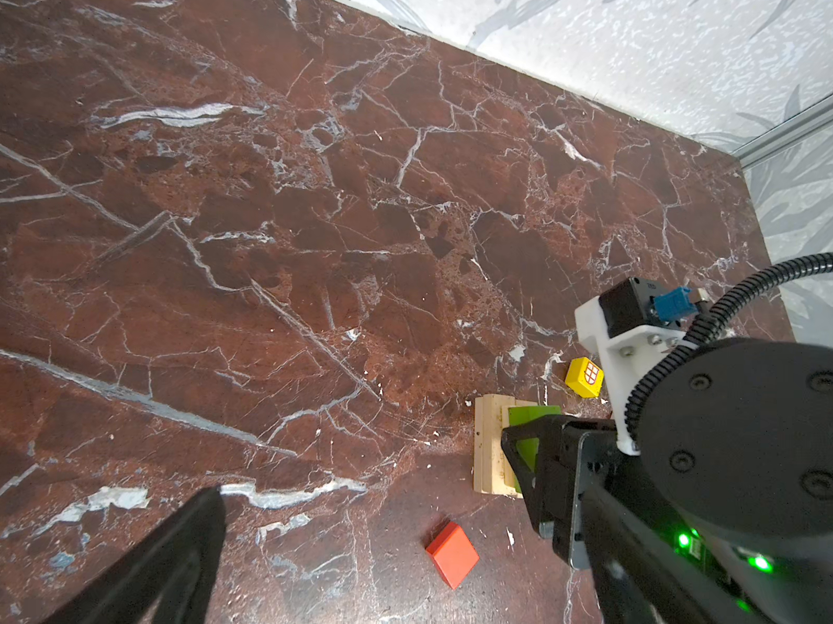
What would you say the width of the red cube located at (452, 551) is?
Approx. 3.6 cm.
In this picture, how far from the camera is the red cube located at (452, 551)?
Approx. 27.6 cm.
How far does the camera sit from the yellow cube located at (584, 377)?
Approx. 36.5 cm.
